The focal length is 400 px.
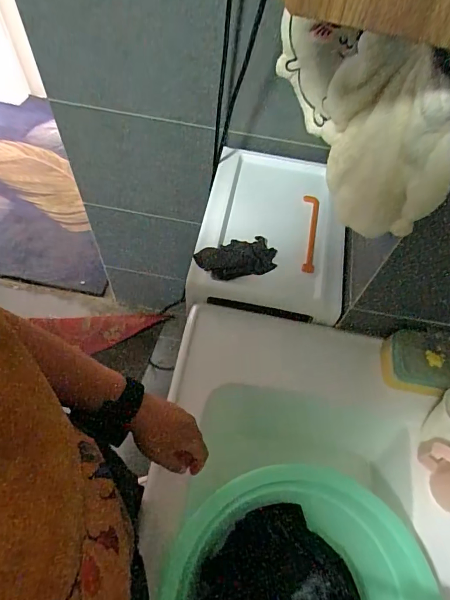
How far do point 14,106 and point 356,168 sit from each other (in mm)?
2103

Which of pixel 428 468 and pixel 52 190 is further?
pixel 52 190

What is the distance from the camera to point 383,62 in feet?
1.191

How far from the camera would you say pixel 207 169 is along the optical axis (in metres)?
0.901

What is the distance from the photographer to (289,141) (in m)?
0.811

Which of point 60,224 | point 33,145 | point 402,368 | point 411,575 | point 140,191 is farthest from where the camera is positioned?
point 33,145

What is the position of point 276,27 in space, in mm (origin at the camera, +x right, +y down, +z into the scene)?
(64, -339, 493)

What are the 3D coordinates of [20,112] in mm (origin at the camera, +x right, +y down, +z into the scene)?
(-986, -902, 1903)

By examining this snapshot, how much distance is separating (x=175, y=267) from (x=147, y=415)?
36.90 inches

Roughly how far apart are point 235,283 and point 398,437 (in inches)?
14.27

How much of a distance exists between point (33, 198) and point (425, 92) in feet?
5.656

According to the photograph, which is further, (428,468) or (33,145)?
(33,145)

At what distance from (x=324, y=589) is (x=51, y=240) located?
1536mm

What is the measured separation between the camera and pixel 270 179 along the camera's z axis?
2.555 ft

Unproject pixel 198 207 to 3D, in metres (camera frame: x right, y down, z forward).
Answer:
(-0.068, -0.240, 1.029)

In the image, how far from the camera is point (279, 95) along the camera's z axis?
2.247 ft

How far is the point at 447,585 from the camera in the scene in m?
0.507

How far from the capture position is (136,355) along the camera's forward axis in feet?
4.646

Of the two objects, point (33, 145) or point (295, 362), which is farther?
point (33, 145)

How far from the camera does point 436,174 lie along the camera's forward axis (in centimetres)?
37.2

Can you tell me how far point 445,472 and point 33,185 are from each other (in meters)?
1.828

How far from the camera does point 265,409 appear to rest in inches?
28.15

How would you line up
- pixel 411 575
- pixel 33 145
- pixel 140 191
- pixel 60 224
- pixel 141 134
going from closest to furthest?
pixel 411 575 < pixel 141 134 < pixel 140 191 < pixel 60 224 < pixel 33 145
